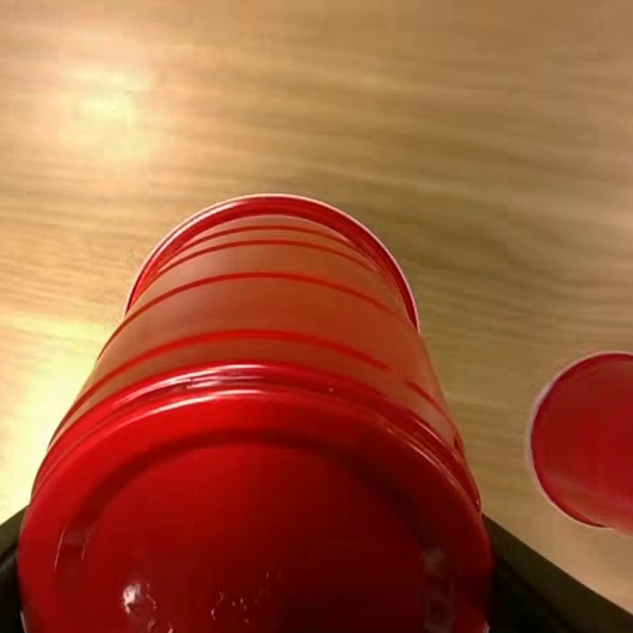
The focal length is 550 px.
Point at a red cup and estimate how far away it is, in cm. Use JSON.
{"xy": [608, 428], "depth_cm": 25.0}
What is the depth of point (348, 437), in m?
0.066
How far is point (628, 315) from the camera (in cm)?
29.5
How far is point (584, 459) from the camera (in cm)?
26.0
